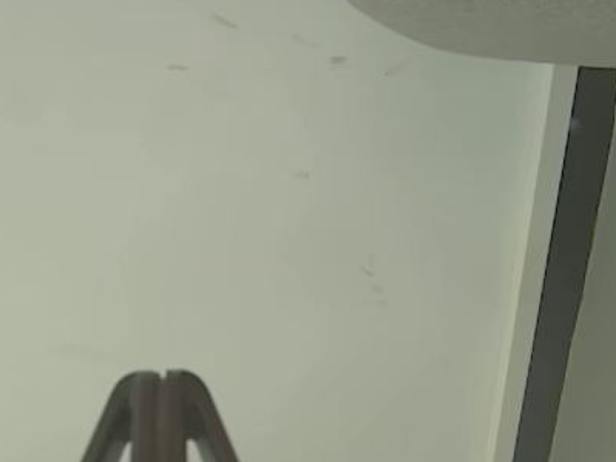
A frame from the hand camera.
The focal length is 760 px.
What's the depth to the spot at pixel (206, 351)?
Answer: 66.1 cm
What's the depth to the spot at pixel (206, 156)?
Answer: 61.8 cm
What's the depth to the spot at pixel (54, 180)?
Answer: 59.2 cm
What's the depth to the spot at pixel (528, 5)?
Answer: 31.4 cm
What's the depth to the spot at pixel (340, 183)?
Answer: 65.1 cm
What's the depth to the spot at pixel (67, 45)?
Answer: 57.0 cm
